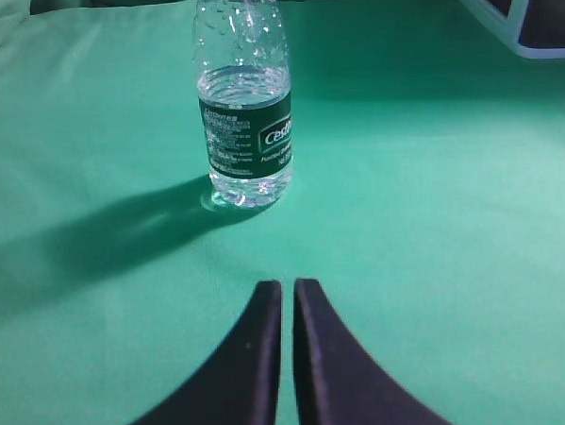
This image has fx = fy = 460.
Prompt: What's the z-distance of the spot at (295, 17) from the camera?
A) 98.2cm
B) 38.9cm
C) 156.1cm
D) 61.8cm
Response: D)

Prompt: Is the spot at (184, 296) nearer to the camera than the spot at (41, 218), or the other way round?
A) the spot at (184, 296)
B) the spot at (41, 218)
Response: A)

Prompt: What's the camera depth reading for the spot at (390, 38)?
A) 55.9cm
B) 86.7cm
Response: A)

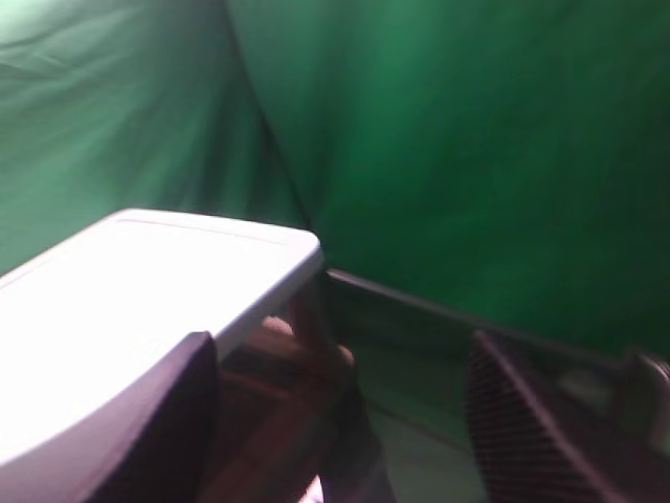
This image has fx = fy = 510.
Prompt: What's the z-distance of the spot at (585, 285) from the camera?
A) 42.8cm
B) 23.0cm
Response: A)

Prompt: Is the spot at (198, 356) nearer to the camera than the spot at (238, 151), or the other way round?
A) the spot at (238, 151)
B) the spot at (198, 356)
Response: B)

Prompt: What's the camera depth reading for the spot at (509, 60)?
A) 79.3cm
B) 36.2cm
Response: B)

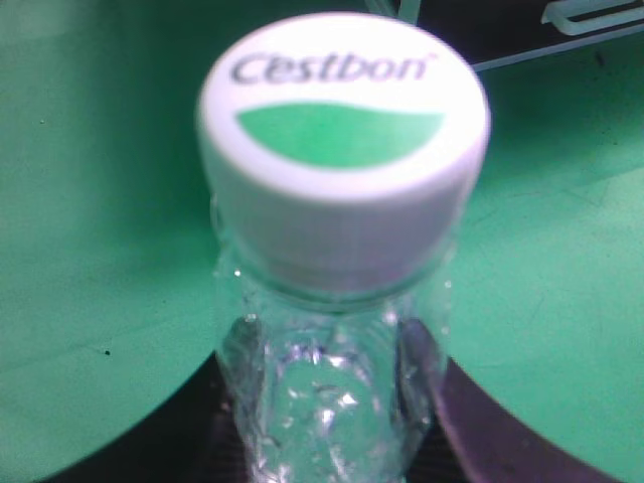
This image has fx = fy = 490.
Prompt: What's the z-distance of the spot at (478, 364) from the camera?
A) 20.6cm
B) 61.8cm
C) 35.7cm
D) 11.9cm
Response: C)

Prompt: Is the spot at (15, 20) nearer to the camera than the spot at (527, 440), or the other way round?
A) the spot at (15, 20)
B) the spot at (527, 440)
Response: B)

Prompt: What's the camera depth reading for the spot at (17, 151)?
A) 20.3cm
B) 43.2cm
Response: B)

